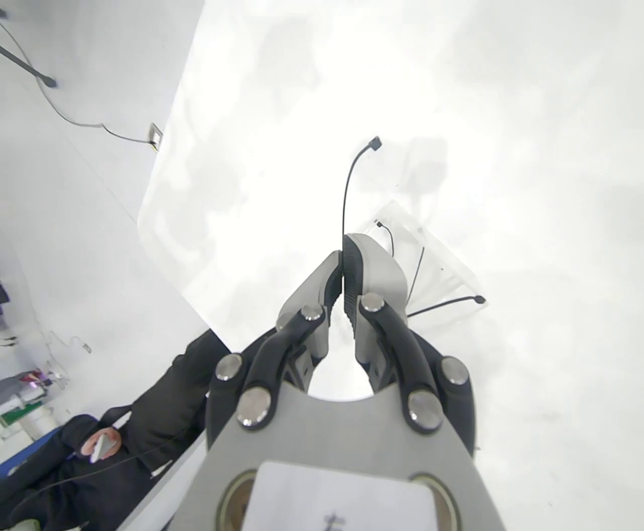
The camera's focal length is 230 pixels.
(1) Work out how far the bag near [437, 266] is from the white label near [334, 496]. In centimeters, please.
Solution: 17.0
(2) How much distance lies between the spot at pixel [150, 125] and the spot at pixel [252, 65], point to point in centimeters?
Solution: 140.7
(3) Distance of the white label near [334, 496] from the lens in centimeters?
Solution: 4.2
